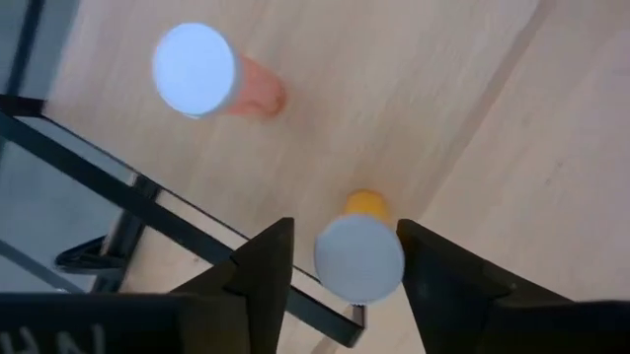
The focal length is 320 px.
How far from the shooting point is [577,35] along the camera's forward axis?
0.286 metres

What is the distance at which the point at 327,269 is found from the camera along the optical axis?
0.081 m

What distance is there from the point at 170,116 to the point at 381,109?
10.9cm

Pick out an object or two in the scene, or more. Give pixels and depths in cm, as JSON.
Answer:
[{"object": "upright orange bottle", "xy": [359, 252], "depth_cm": 8.1}, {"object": "pink bottle", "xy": [212, 75], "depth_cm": 9.2}]

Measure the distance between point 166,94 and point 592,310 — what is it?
0.104m

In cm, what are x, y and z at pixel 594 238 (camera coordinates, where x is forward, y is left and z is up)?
(28.7, -25.7, -5.6)

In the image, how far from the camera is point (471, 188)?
0.999 feet

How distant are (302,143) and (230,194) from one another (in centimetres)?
4.7

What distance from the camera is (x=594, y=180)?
0.939 feet

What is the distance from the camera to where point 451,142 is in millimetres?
147

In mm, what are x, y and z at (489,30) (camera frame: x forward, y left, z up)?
(138, -76, 64)

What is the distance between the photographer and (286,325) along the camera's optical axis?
337 millimetres

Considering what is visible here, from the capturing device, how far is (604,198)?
0.285 meters

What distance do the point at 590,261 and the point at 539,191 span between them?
7.8 cm

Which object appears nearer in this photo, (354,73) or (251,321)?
(251,321)

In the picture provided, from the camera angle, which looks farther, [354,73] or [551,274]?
[551,274]

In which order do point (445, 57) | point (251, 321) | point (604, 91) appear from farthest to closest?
point (604, 91), point (445, 57), point (251, 321)

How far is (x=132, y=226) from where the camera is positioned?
1.147 feet
